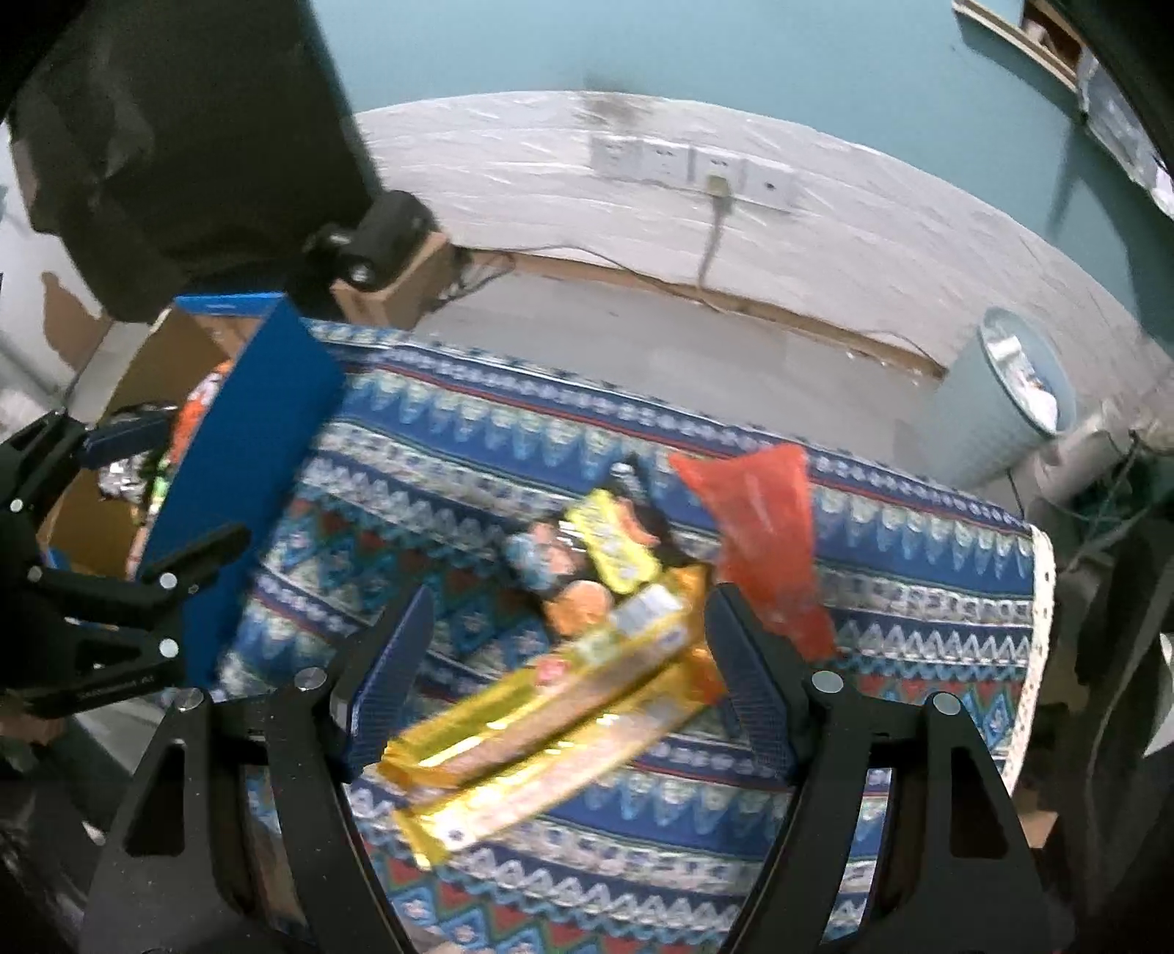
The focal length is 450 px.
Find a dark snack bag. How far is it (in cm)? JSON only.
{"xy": [585, 558], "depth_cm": 24.7}
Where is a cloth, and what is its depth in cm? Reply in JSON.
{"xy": [442, 445], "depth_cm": 30.5}
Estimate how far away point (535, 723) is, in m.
0.212
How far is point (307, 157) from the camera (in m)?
0.562
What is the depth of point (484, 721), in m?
0.211
